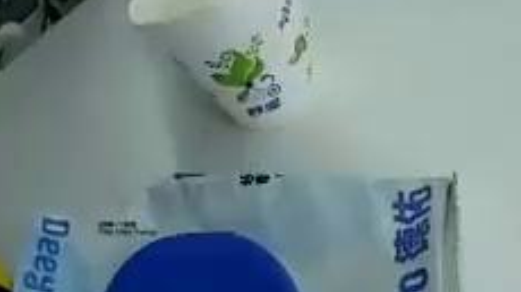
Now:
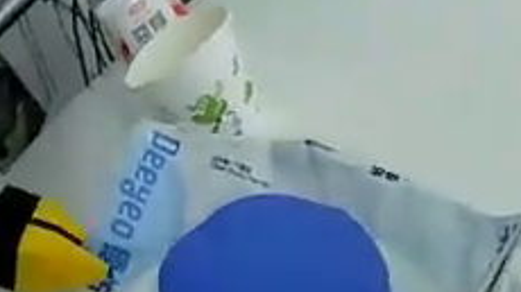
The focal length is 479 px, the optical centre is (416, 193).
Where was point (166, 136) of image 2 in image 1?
moved
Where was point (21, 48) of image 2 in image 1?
out of view
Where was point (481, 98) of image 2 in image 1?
out of view
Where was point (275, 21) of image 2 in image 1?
out of view
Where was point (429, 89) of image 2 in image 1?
out of view
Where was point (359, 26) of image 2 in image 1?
out of view
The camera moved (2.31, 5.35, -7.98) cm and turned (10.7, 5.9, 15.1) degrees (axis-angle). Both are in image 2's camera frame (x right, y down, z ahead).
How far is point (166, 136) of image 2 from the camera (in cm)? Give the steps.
Match in image 1: it moved, so can't triangulate
Depth ≈ 21.3 cm
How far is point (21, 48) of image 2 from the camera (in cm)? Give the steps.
Match in image 1: out of view, so can't triangulate
Depth ≈ 121.3 cm
